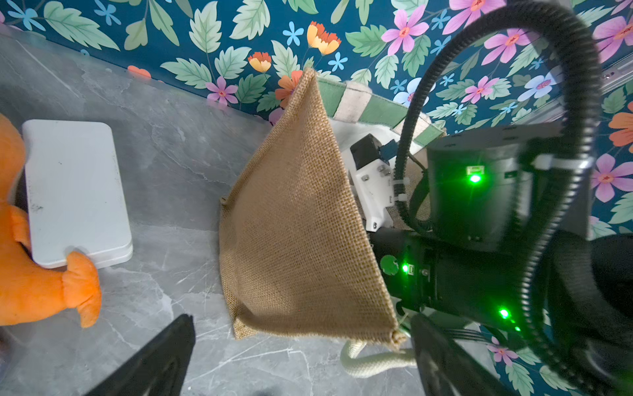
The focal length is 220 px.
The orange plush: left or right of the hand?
left

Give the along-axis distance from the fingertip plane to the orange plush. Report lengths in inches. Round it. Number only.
3

